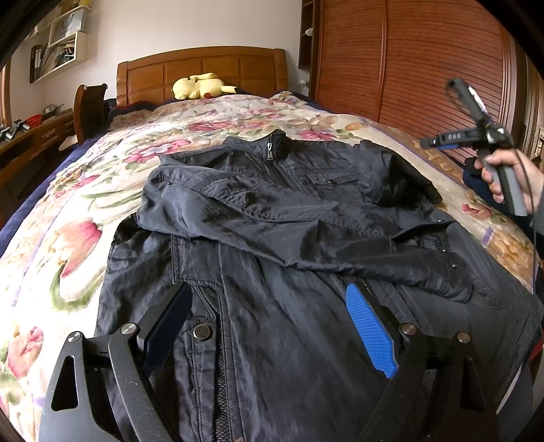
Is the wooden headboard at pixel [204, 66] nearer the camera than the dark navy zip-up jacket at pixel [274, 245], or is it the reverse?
The dark navy zip-up jacket.
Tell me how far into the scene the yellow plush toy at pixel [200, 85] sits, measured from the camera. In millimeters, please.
1203 mm or so.
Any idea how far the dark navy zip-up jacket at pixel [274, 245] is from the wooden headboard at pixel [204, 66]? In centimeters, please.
About 169.1 cm, straight-line.
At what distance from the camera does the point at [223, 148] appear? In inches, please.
I'd estimate 18.1 in.
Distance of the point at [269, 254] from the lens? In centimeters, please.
Close to 20.6 cm.
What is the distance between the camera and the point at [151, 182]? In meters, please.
Depth: 0.308 m.
